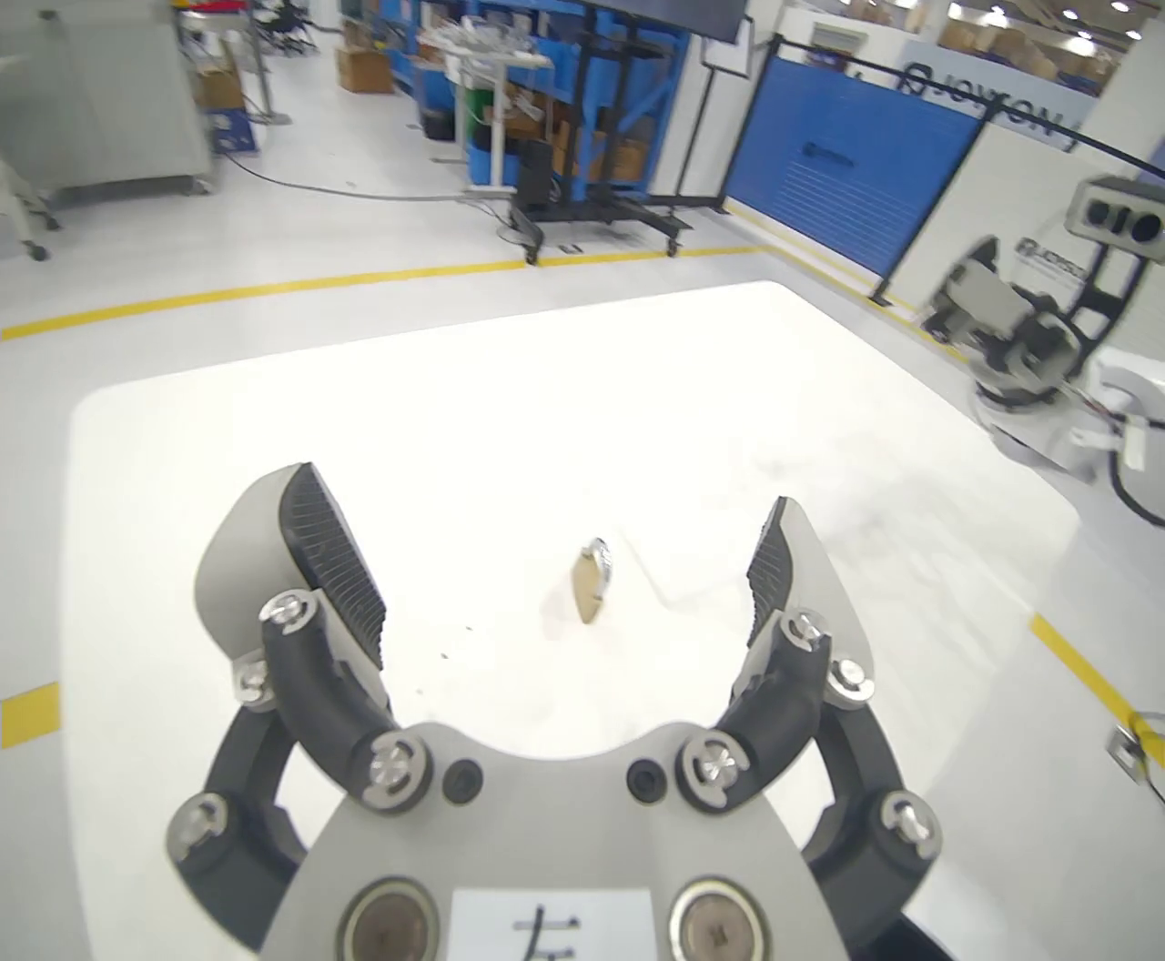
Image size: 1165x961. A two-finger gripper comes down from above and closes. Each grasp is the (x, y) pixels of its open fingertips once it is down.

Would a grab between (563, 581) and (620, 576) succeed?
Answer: Yes

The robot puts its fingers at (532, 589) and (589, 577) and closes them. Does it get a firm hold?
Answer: No

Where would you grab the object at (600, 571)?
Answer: [[563, 582], [618, 572]]

